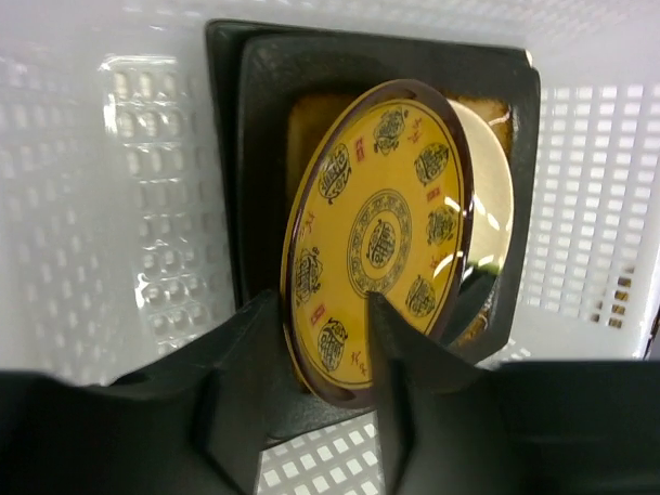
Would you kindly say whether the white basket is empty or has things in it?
It has things in it
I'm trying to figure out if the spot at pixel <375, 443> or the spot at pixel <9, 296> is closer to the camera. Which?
the spot at pixel <9, 296>
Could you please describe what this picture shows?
A dark gripper is positioned over a white plastic basket holding a yellow patterned plate with a brown rim, a pale dish and dark square dishware.
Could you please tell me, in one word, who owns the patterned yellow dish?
Unknown
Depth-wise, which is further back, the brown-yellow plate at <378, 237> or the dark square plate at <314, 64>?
The brown-yellow plate.
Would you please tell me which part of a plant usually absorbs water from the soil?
The roots
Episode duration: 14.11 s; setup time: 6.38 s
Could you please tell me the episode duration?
The episode duration is 14.11 s.
